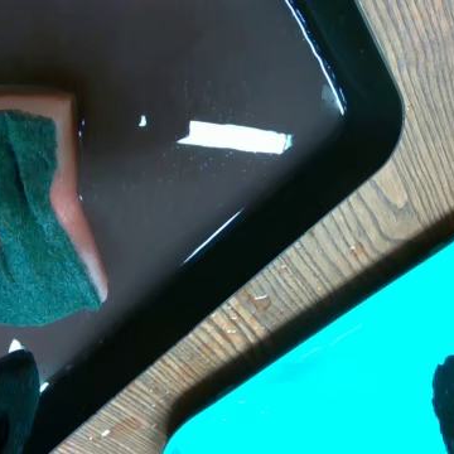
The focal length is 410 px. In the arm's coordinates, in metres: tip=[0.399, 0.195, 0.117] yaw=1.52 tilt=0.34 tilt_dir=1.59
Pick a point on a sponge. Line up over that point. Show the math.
Sponge: at (1, 149)
Going straight down, the gripper lands at: (153, 199)
Offset right in the image: about -0.055 m
Offset up in the image: about 0.035 m
Image right, in the arm's axes = (cos(yaw), sin(yaw)) = (cos(1.52), sin(1.52)) = (0.051, 0.999)
Image up, in the arm's axes = (-sin(yaw), cos(yaw)) = (-0.999, 0.051)
Move = offset right * image right + offset up * image up = -0.055 * (0.051, 0.999) + 0.035 * (-0.999, 0.051) = (-0.038, -0.053) m
Goal = tip + move = (0.399, 0.195) + (-0.038, -0.053) = (0.361, 0.142) m
Distance to move = sqrt((-0.038)^2 + (-0.053)^2) = 0.065 m
Lined up before the move (within 0.02 m)? 0.065 >= 0.02, so no
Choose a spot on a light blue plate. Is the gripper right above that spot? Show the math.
Light blue plate: at (338, 399)
Going straight down, the gripper lands at: (153, 199)
Offset right in the image: about 0.129 m
Offset up in the image: about -0.181 m
Image right, in the arm's axes = (cos(yaw), sin(yaw)) = (cos(1.52), sin(1.52)) = (0.051, 0.999)
Image up, in the arm's axes = (-sin(yaw), cos(yaw)) = (-0.999, 0.051)
Move = offset right * image right + offset up * image up = 0.129 * (0.051, 0.999) + (-0.181) * (-0.999, 0.051) = (0.187, 0.120) m
Goal = tip + move = (0.399, 0.195) + (0.187, 0.120) = (0.586, 0.315) m
Distance to move = sqrt(0.187^2 + 0.120^2) = 0.222 m
Lined up (within 0.02 m)? 0.222 >= 0.02, so no
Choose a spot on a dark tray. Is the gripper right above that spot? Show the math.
Dark tray: at (267, 64)
Going straight down, the gripper lands at: (153, 199)
Offset right in the image: about 0.056 m
Offset up in the image: about 0.060 m
Image right, in the arm's axes = (cos(yaw), sin(yaw)) = (cos(1.52), sin(1.52)) = (0.051, 0.999)
Image up, in the arm's axes = (-sin(yaw), cos(yaw)) = (-0.999, 0.051)
Move = offset right * image right + offset up * image up = 0.056 * (0.051, 0.999) + 0.060 * (-0.999, 0.051) = (-0.057, 0.059) m
Goal = tip + move = (0.399, 0.195) + (-0.057, 0.059) = (0.342, 0.254) m
Distance to move = sqrt((-0.057)^2 + 0.059^2) = 0.082 m
Lined up (within 0.02 m)? 0.082 >= 0.02, so no
